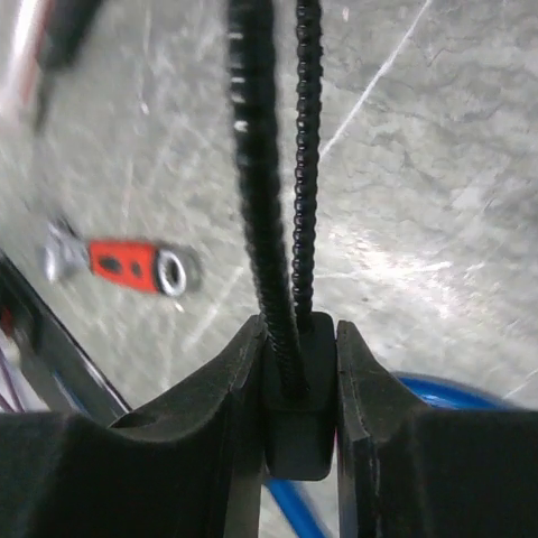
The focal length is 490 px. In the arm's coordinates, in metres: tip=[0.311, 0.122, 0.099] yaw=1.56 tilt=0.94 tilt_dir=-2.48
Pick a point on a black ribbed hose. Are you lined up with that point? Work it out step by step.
Black ribbed hose: at (284, 330)
Where the gripper would land if it went straight down: (442, 280)
Offset right in the picture ≈ 0.034 m (as if seen from straight overhead; perspective puts the point's pixel left of the landing spot)
Offset up in the picture ≈ 0.016 m (as if seen from straight overhead; perspective puts the point's pixel below the landing spot)
Picture right, in the arm's axes = (cos(yaw), sin(yaw)) = (cos(1.56), sin(1.56)) = (0.011, 1.000)
Picture up, in the arm's axes = (-sin(yaw), cos(yaw)) = (-1.000, 0.011)
Move = offset right × picture right + offset up × picture up = 0.034 × (0.011, 1.000) + 0.016 × (-1.000, 0.011) = (-0.016, 0.034) m
Goal = tip + move = (0.311, 0.122) + (-0.016, 0.034) = (0.295, 0.156) m
Length of the move = √((-0.016)² + 0.034²) = 0.038 m
Lined up (within 0.02 m)? 0.038 ≥ 0.02, so no
